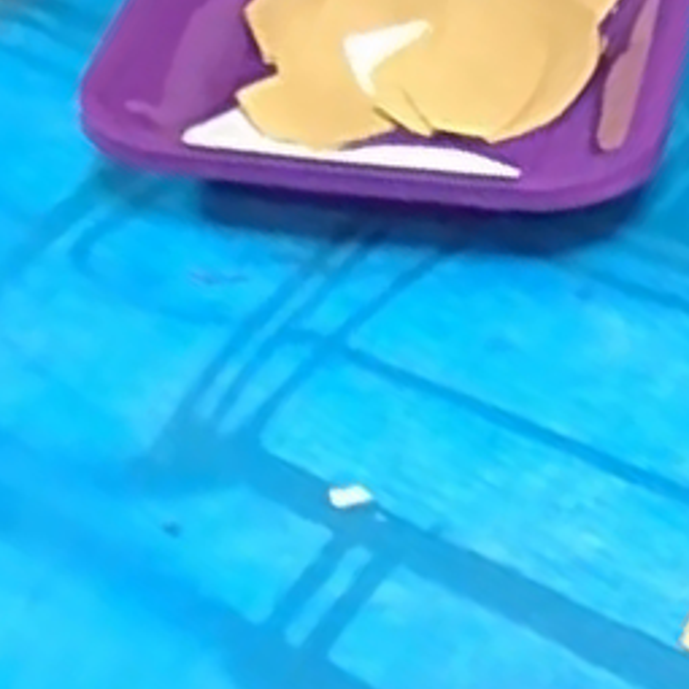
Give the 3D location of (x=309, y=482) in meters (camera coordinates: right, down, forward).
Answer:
(-0.009, 0.037, 0.454)

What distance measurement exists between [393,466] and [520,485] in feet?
0.12

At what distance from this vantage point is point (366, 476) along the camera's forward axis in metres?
0.46

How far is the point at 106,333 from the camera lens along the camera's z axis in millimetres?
504

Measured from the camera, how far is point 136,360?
1.622 ft

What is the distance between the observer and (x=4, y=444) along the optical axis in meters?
0.47

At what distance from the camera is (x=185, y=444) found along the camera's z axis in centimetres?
46.8

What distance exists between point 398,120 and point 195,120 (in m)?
0.07

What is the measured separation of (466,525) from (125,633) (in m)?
0.09

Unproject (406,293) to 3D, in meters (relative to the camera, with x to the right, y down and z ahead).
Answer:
(0.019, -0.016, 0.513)

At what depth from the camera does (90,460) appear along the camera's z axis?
0.47 m

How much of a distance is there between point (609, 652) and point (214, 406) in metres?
0.14

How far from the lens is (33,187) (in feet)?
1.81

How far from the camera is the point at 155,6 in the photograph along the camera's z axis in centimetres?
57.7

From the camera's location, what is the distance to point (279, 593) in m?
0.43

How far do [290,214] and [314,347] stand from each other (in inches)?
2.57

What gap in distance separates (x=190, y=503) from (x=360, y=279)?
0.342 ft

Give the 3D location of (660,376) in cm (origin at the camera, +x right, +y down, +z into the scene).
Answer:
(9.1, 0.9, 47.6)
